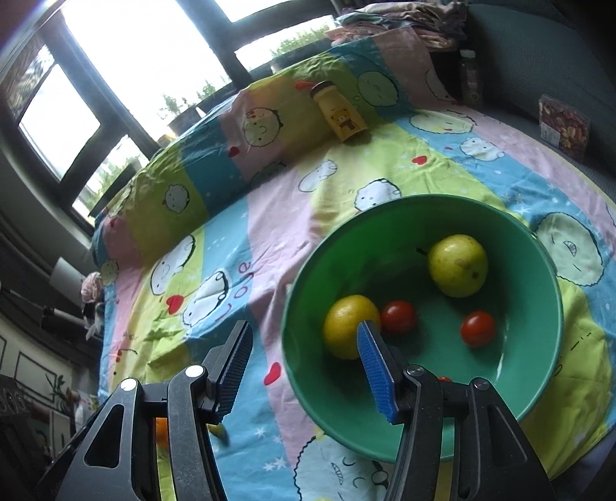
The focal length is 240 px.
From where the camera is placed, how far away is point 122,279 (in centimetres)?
53.6

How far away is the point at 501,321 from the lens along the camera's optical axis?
5.91 inches

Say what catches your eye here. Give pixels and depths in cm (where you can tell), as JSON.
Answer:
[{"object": "green bowl", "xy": [512, 231]}, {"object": "lemon", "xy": [347, 328], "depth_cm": 17.8}, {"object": "yellow pear", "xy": [458, 266], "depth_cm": 16.1}]

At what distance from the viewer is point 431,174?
29.6 centimetres

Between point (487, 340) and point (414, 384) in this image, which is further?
point (487, 340)

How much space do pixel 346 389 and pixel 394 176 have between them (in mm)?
291

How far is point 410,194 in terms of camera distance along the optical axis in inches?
11.44

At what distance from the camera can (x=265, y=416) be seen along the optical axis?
205mm

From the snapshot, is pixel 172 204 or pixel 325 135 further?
pixel 172 204

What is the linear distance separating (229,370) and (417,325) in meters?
0.175

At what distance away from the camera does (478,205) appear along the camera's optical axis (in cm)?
15.5

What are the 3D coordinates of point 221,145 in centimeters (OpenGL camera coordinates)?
(-19.8, 27.7, -48.2)

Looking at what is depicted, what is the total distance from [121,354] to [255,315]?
1.248ft

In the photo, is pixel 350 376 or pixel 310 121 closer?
pixel 350 376

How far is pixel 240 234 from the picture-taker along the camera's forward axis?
39.8 cm

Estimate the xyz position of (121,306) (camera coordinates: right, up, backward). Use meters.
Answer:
(-0.498, -0.116, -0.493)

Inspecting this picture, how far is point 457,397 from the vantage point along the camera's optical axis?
61mm

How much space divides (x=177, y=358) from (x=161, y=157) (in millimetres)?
504
